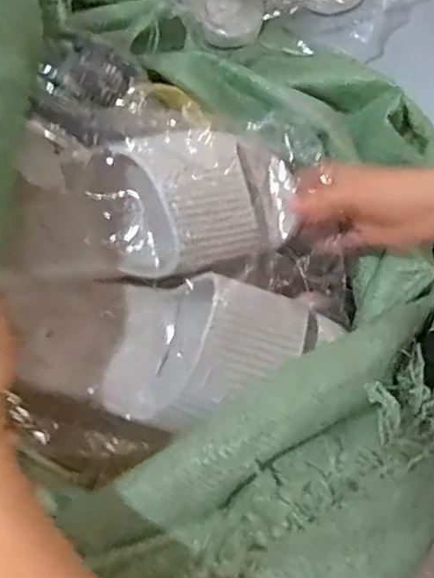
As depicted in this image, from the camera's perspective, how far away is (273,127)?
1.628 feet

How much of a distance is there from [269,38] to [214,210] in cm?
30.5

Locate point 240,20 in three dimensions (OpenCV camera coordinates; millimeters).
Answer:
(26, -303, 641)

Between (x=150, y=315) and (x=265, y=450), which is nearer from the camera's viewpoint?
(x=265, y=450)

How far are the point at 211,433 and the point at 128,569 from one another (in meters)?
0.088

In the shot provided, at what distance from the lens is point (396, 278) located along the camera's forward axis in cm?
50.7

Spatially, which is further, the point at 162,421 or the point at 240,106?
the point at 240,106

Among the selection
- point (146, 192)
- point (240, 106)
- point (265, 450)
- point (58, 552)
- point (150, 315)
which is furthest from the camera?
point (240, 106)

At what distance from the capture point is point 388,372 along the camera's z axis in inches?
17.13

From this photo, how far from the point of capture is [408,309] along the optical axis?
0.470m

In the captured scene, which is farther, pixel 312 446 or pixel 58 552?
pixel 312 446

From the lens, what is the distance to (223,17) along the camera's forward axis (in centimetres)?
63.9

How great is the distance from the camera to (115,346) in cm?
47.5

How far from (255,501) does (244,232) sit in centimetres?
18.7

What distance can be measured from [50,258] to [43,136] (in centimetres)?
8.8

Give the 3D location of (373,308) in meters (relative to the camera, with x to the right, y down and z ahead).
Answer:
(0.132, 0.014, 0.500)

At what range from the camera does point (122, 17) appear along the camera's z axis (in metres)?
0.601

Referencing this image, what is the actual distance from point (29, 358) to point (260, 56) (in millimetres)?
389

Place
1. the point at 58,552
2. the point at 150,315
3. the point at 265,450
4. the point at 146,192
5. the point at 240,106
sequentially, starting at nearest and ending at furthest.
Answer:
the point at 58,552 → the point at 265,450 → the point at 146,192 → the point at 150,315 → the point at 240,106

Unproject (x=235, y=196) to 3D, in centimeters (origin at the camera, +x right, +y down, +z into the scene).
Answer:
(1.5, -7.3, 45.6)

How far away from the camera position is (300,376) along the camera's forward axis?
0.417 meters

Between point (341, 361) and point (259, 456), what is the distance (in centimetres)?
9.0

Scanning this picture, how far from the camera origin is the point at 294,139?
1.601 ft
